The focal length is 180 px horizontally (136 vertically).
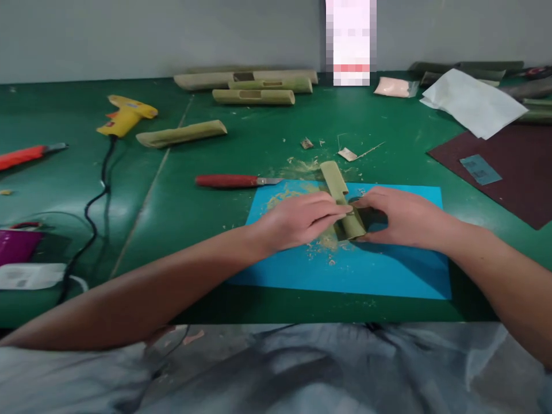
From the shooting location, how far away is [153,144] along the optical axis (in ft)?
1.391

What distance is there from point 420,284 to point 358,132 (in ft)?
1.126

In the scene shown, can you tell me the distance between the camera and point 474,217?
0.185m

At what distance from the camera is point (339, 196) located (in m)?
0.250

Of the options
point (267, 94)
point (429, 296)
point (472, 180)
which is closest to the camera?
point (429, 296)

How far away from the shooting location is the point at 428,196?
0.219 m

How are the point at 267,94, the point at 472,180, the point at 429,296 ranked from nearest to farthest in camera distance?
the point at 429,296
the point at 472,180
the point at 267,94

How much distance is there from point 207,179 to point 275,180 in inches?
4.06

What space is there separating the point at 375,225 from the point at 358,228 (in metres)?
0.038

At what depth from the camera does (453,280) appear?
0.574 ft

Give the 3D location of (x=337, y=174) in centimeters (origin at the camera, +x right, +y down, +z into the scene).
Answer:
(9.1, -6.7, 27.1)

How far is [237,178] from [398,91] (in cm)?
37.9

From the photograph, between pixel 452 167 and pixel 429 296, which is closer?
pixel 429 296

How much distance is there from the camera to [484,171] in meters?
0.197

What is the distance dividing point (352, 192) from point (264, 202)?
14.3 centimetres

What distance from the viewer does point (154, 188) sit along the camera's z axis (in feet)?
1.344

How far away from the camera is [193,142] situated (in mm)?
430

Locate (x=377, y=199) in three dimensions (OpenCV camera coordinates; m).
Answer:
(0.118, -0.013, 0.195)

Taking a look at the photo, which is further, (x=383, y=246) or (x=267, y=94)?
(x=267, y=94)

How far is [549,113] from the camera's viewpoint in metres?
0.172

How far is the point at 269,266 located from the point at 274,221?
0.351 ft

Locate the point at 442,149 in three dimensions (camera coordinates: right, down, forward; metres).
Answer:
(0.276, -0.134, 0.236)

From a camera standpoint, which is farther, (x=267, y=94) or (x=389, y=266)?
(x=267, y=94)
